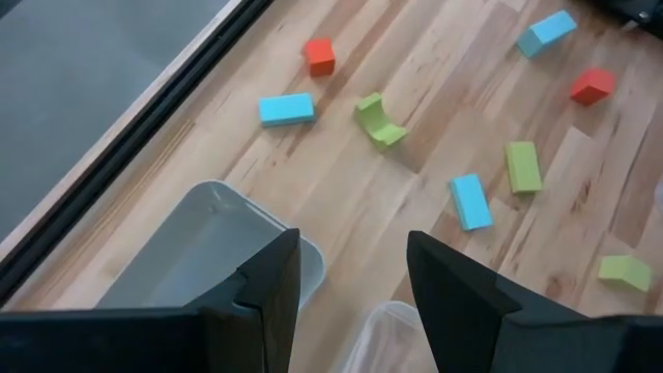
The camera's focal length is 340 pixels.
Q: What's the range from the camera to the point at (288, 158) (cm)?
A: 39 cm.
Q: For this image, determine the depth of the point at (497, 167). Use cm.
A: 41 cm.
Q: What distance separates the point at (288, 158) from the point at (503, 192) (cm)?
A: 26 cm.
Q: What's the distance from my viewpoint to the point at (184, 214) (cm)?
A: 31 cm.
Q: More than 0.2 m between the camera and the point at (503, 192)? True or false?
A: True.
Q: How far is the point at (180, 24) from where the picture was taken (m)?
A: 1.37 m.
